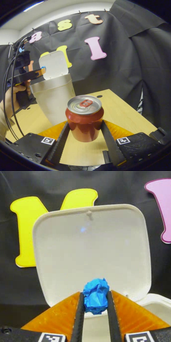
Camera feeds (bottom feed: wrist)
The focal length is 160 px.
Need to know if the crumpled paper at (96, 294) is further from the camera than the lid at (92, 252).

no

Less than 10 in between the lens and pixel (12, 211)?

no

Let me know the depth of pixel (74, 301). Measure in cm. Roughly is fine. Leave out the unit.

13

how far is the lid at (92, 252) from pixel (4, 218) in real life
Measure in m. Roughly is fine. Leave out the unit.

0.46

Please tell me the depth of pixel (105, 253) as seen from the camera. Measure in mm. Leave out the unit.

234

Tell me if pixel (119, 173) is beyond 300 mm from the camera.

yes

